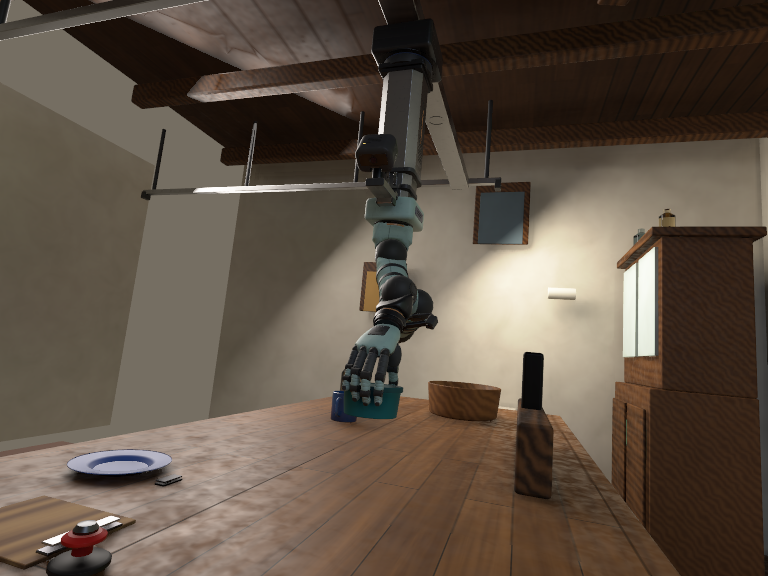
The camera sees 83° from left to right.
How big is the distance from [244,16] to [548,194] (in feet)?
9.469

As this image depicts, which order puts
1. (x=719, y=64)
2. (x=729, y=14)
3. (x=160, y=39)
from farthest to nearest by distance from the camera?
1. (x=160, y=39)
2. (x=719, y=64)
3. (x=729, y=14)

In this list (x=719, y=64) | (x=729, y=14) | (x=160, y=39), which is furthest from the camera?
(x=160, y=39)

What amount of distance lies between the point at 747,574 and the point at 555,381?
1.679 m

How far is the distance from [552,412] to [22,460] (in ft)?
12.045

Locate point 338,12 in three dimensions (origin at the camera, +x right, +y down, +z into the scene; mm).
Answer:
(-286, -1730, 2716)

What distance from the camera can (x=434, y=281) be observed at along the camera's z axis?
424.3 centimetres

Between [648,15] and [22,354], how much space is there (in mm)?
6051

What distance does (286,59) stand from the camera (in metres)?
3.215

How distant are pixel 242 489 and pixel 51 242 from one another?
5141 mm

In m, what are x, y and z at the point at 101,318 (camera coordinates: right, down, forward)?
(-3.444, 0.372, 5.274)

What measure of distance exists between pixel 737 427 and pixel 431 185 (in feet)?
7.697

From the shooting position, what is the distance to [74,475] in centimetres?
84.8

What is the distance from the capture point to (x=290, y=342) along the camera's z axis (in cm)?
459.9

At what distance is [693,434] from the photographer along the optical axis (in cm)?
251.9

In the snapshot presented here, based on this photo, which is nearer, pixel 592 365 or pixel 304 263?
pixel 592 365

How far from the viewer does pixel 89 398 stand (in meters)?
5.170

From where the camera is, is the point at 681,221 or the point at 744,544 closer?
the point at 744,544

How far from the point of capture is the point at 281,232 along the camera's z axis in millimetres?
4854

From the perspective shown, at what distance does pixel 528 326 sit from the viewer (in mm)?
3918

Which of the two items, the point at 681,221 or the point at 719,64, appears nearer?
the point at 719,64

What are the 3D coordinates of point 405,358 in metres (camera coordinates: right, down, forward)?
(0.209, 0.685, 4.204)

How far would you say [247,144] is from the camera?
184.53 inches
